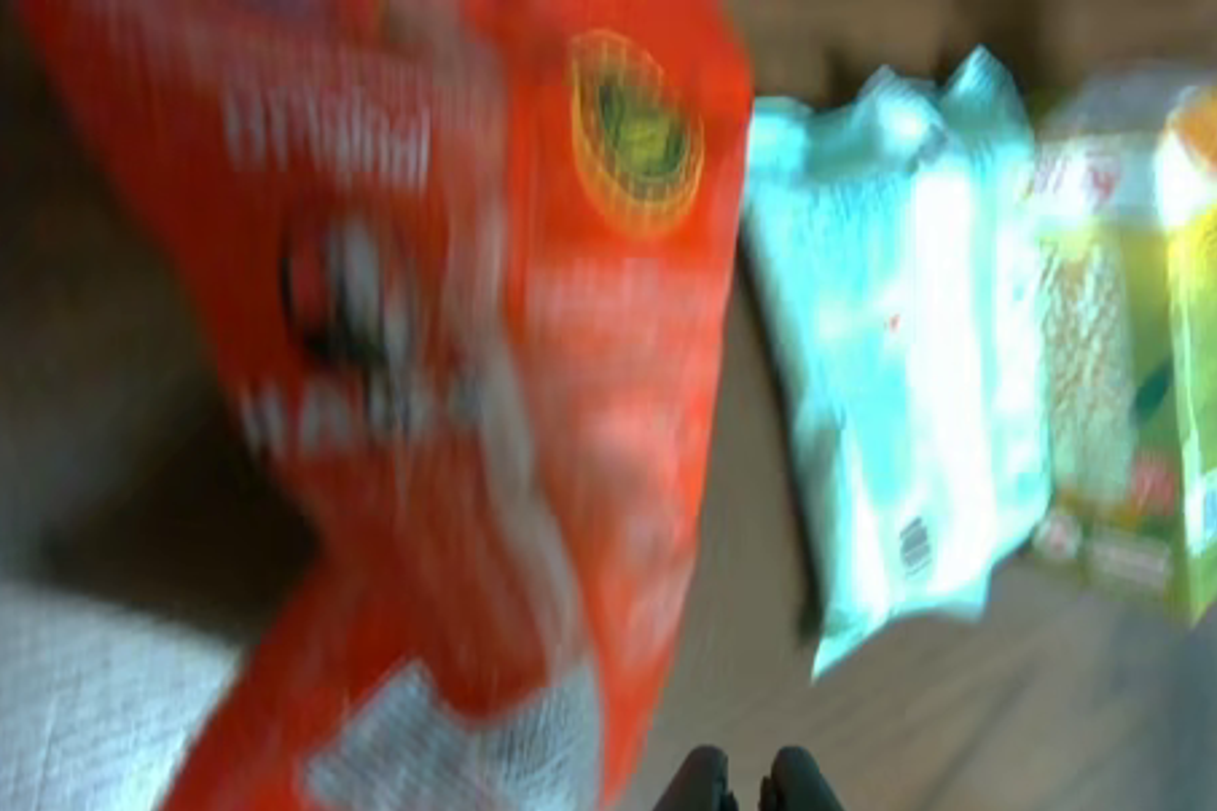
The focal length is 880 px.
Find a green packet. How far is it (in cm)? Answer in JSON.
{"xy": [1143, 183], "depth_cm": 18.7}
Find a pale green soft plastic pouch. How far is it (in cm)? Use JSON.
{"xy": [890, 256], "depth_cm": 18.1}
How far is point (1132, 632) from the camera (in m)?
0.33
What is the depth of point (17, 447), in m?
0.12
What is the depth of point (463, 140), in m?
0.11
